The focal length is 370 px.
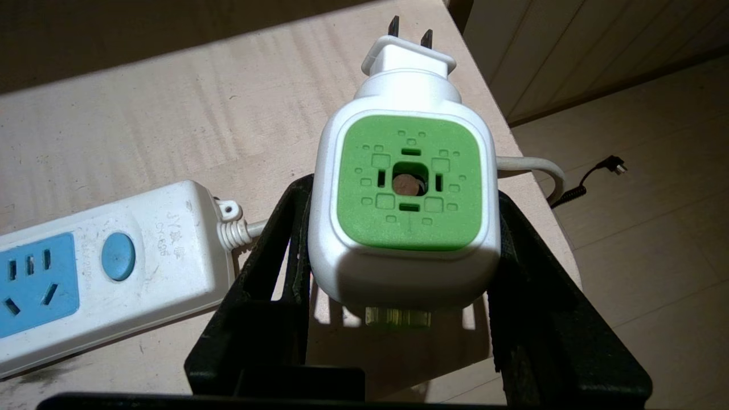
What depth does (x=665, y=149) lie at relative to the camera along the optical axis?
110.5cm

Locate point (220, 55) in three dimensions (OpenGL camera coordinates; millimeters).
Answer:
(-88, 92, -227)

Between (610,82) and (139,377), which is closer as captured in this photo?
(139,377)

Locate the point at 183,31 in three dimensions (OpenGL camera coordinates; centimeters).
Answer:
(-11.4, 11.0, -23.3)

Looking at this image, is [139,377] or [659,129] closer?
[139,377]

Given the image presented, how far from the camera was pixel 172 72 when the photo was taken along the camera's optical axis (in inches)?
8.77

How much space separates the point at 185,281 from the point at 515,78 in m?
0.884

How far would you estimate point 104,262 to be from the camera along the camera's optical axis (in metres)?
0.151

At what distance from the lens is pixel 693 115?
44.78 inches

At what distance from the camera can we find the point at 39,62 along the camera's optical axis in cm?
22.5

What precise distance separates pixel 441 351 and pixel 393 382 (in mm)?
27

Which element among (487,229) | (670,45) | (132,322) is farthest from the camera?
(670,45)

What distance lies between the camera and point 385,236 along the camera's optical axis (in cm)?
8.9

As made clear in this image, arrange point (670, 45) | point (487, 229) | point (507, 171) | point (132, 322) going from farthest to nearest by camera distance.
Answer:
point (670, 45), point (507, 171), point (132, 322), point (487, 229)

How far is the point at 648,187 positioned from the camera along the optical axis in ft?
3.511

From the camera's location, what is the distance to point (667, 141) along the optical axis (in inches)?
43.81

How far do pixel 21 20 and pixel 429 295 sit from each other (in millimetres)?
309

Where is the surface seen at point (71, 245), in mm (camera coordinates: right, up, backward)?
(-123, -17, -154)

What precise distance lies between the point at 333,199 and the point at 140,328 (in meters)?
0.127

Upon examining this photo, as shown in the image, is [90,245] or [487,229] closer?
[487,229]

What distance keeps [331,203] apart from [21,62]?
0.256 metres

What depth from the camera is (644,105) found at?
3.776 ft

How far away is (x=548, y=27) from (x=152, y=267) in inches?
31.31
